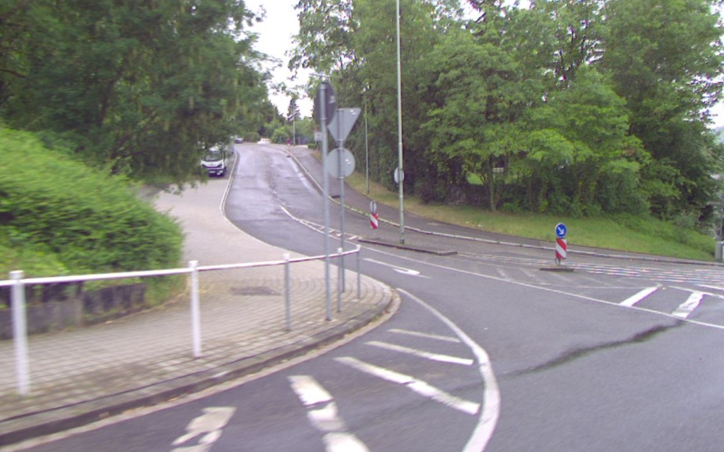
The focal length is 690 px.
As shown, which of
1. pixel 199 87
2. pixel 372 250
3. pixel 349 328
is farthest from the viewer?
pixel 372 250

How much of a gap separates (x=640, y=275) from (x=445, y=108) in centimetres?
1626

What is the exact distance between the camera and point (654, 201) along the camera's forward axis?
4133cm

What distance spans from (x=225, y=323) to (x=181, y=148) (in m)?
5.84

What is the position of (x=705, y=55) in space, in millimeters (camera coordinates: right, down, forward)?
(18421, -9002, 41457)

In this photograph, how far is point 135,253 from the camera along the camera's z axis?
10.5m

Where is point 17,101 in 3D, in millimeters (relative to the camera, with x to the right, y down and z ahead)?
(-8233, -2906, 15341)

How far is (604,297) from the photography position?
15.1 m

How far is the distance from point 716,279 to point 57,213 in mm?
18329

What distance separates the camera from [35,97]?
42.6ft

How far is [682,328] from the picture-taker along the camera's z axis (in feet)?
36.0

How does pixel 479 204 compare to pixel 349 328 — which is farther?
pixel 479 204

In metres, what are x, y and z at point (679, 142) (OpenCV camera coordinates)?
(17.75, -4.62, 43.05)

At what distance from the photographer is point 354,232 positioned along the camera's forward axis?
31195mm

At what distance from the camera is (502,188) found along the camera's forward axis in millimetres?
38714

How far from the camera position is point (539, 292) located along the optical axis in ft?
51.1

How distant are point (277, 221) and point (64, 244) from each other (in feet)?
83.7

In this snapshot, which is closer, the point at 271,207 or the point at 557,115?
the point at 557,115

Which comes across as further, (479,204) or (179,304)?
(479,204)

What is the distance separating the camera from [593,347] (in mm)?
9039

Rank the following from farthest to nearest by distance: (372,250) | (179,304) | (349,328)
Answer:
(372,250), (179,304), (349,328)

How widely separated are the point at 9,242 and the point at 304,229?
77.2 ft

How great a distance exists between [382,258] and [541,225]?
15611mm
